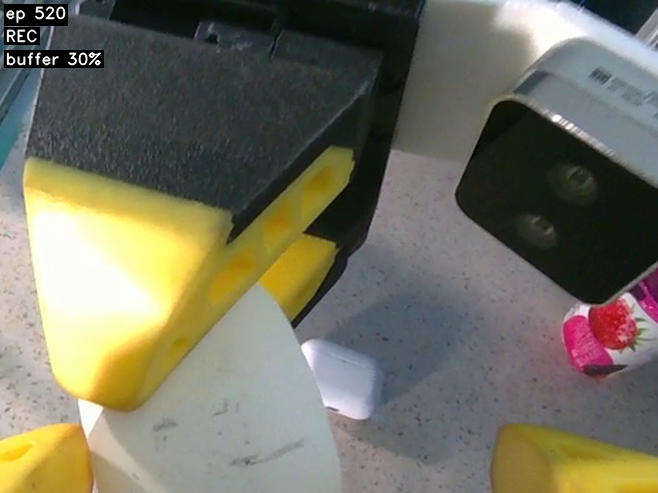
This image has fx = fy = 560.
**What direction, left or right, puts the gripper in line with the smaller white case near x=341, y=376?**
Right

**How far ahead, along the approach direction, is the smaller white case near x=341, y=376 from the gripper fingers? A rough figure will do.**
8 inches

